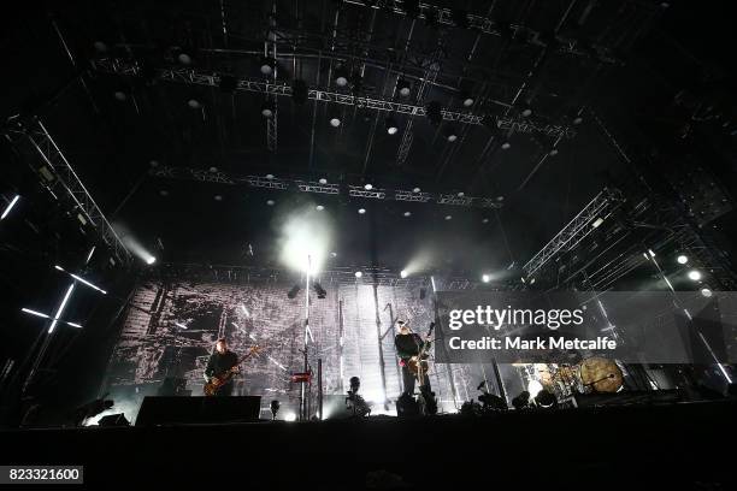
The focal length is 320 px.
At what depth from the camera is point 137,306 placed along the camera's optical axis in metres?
10.1

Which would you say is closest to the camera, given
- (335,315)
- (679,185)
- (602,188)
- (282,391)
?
(679,185)

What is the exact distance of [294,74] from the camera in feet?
26.3

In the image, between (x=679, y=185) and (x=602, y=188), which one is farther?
(x=602, y=188)

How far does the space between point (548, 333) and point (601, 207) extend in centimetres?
395

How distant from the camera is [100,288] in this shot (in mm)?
8312

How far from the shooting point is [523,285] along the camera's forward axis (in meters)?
10.9

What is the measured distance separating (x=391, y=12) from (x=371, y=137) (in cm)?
315

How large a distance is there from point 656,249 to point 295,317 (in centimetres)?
1026

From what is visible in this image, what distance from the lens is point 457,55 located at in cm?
774

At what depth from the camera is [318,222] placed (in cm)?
1110

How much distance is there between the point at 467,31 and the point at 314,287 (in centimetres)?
840

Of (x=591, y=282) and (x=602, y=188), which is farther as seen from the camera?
(x=591, y=282)

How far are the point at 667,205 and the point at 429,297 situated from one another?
7.49 m

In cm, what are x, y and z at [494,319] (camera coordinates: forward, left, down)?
(1109, -431, 254)

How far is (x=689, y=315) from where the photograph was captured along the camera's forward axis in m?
8.24

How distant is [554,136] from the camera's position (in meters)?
8.48

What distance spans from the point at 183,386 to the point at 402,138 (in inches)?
354

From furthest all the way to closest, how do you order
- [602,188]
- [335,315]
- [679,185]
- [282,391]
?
[335,315] > [282,391] > [602,188] > [679,185]

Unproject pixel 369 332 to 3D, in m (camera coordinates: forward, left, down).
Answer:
(11.25, -0.02, 3.03)

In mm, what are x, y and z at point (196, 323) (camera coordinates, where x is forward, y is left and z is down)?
(10367, 5495, 2487)

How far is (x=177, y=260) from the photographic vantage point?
35.1ft

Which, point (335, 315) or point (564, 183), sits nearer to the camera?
point (564, 183)
